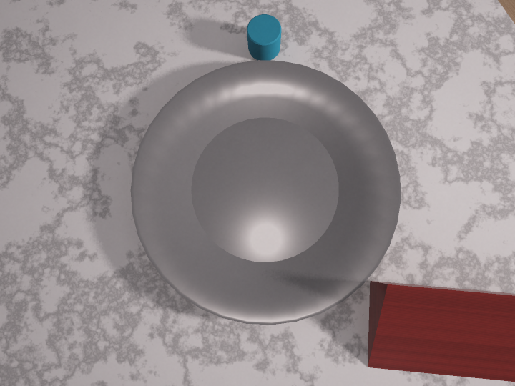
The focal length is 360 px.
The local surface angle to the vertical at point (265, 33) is 90 degrees.
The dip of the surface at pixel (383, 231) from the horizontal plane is 20 degrees.
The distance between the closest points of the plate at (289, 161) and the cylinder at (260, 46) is 10 mm.
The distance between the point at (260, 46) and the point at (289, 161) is 114 mm.
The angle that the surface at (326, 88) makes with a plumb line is 70 degrees.
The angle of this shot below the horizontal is 79 degrees.
